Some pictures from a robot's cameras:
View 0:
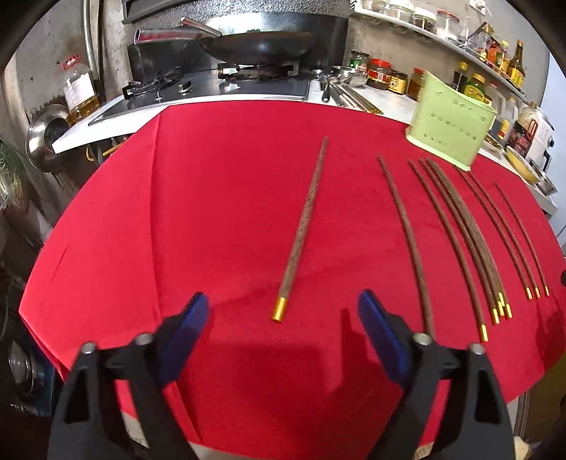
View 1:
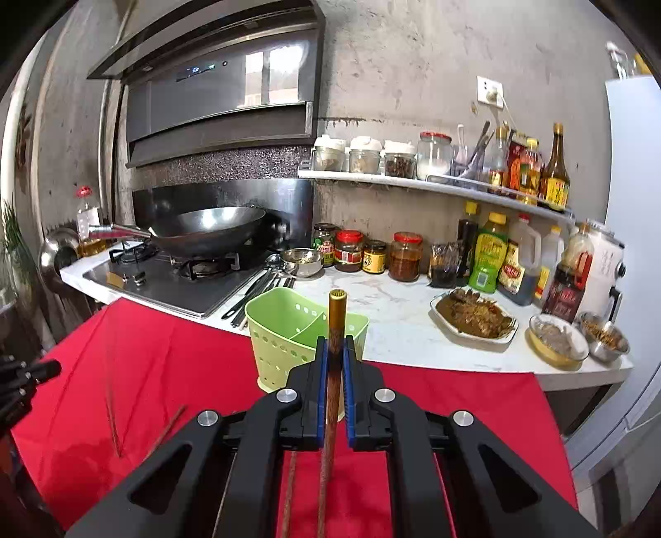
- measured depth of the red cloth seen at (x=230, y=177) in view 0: 21.8 cm
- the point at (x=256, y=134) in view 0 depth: 27.7 cm
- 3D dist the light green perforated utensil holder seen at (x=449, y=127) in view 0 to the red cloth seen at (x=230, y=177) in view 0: 34.9 cm
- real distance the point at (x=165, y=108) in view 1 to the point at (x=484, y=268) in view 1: 124.6 cm
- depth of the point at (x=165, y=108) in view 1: 63.5 cm
